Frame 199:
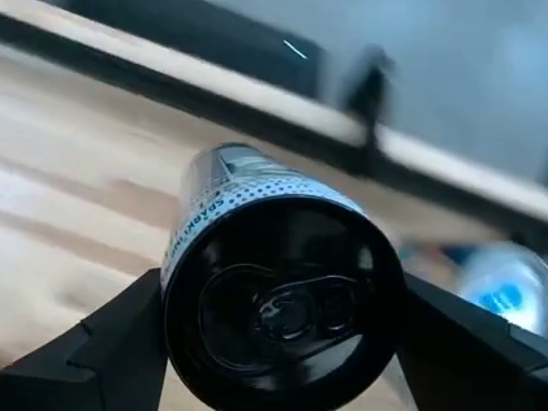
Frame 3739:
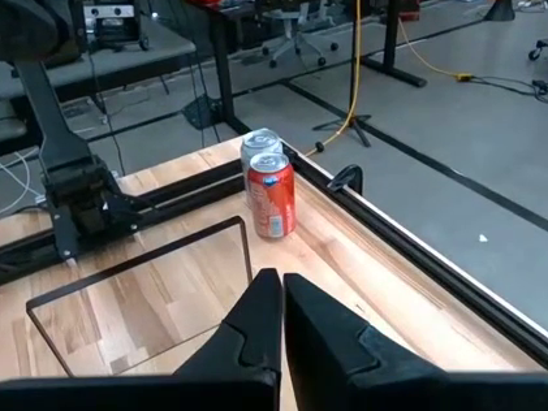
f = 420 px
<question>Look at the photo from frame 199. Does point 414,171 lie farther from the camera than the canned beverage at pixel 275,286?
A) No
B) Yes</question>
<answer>B</answer>
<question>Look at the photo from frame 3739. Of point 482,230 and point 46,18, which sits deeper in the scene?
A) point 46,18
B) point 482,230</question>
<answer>B</answer>
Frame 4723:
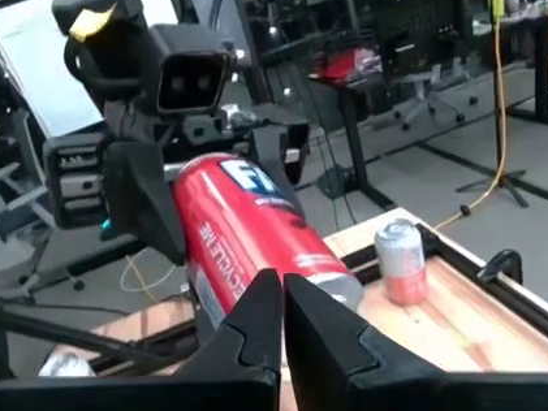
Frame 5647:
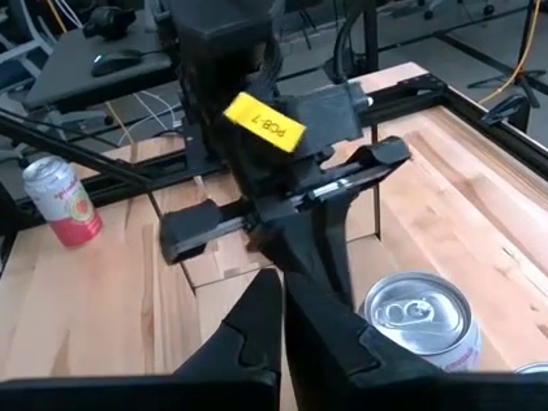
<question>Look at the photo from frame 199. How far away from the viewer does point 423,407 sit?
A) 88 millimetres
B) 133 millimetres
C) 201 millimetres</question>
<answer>A</answer>
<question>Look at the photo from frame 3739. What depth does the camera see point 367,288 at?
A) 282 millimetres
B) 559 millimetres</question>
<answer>B</answer>
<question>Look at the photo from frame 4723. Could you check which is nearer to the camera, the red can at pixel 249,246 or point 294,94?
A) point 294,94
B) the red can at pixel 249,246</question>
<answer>B</answer>
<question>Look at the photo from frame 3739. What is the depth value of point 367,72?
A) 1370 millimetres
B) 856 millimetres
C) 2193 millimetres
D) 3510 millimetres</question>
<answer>D</answer>
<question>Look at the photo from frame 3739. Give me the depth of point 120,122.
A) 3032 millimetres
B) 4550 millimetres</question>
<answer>A</answer>
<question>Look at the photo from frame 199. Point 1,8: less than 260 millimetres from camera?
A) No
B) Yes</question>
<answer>A</answer>
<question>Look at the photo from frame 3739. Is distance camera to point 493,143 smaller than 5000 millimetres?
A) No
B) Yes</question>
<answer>B</answer>
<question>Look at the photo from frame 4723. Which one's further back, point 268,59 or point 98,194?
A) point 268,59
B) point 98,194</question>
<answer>A</answer>
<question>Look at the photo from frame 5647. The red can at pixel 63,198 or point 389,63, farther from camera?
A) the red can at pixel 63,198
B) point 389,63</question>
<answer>B</answer>
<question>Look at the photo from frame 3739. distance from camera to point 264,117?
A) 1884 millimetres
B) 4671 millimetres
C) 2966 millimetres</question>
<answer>C</answer>
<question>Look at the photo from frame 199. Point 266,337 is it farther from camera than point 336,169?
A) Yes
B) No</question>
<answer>B</answer>
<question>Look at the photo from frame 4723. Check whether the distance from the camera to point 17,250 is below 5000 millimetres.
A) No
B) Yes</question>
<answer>B</answer>
